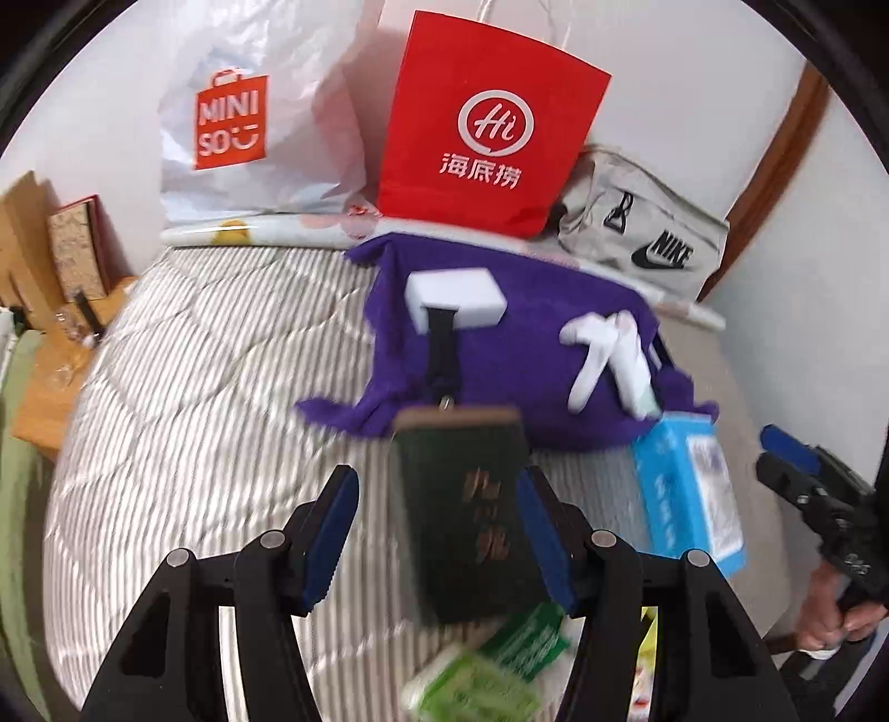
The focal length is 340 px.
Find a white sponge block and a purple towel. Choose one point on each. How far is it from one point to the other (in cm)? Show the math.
White sponge block: pixel (470, 291), depth ≈ 29.6 cm
Purple towel: pixel (517, 362), depth ≈ 30.8 cm
Offset in the image plane ≈ 7.6 cm
Depth offset = 30.8 - 29.6 = 1.2 cm
Total distance = √(offset in the image plane² + depth offset²) = √(7.6² + 1.2²) = 7.7 cm
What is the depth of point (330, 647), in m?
0.16
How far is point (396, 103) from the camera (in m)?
0.27
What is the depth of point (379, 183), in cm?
36.1
